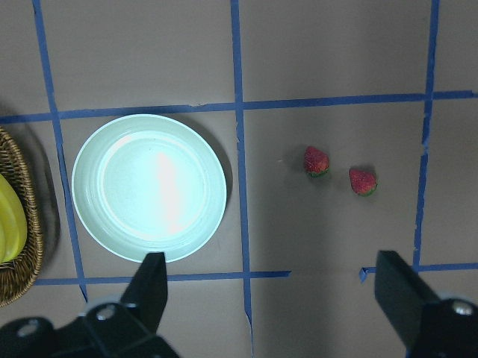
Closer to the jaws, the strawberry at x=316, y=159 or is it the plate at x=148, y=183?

the strawberry

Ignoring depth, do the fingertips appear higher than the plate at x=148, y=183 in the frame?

no

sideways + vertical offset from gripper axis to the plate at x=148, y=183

14.5 cm left, 3.1 cm down

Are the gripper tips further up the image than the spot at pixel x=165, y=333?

yes

